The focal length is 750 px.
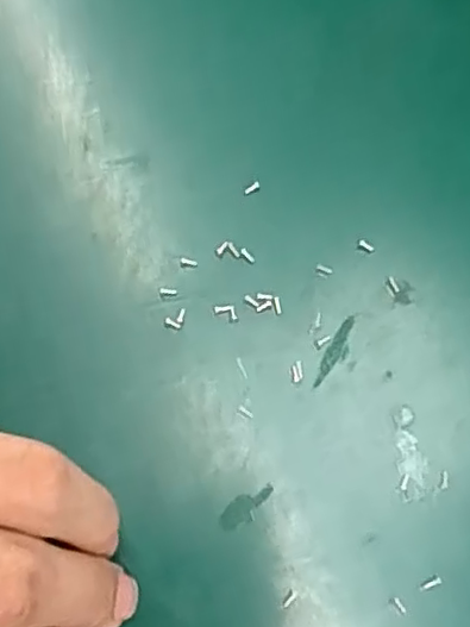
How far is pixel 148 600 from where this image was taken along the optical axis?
178 mm

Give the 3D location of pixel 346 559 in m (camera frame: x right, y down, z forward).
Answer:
(0.028, 0.061, 0.184)

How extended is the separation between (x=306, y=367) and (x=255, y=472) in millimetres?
30

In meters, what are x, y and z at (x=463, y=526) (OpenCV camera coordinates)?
(0.057, 0.053, 0.185)

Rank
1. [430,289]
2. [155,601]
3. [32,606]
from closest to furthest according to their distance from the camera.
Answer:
1. [32,606]
2. [155,601]
3. [430,289]

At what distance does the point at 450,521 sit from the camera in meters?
0.185

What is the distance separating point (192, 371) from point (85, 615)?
6.6cm

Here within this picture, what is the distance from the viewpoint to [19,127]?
0.212 metres

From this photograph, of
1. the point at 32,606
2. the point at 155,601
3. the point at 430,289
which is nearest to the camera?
the point at 32,606

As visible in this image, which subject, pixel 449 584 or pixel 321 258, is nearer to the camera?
pixel 449 584

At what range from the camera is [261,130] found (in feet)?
0.715

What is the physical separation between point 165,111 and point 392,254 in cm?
7.6

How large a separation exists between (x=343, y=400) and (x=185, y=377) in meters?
0.041

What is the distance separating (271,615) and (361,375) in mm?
64

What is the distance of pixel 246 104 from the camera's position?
0.222 m

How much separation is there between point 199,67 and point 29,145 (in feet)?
0.182

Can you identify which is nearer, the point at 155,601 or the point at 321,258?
the point at 155,601

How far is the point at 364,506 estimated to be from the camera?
0.187m

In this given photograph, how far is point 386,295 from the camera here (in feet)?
0.661

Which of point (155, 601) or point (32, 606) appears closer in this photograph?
point (32, 606)

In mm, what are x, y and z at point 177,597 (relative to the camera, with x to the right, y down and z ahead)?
(-14, 69, 179)

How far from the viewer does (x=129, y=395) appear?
7.53 inches

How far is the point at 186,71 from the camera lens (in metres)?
0.224
